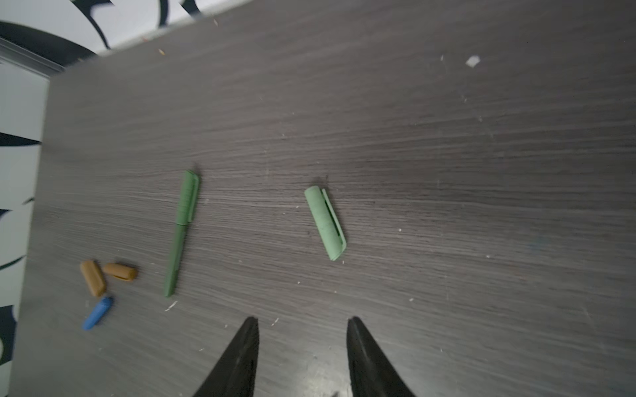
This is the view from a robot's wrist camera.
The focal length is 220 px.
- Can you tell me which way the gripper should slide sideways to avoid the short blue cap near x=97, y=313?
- Right.
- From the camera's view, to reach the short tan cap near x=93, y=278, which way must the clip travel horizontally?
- Left.
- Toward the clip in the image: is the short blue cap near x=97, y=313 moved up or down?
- Up.
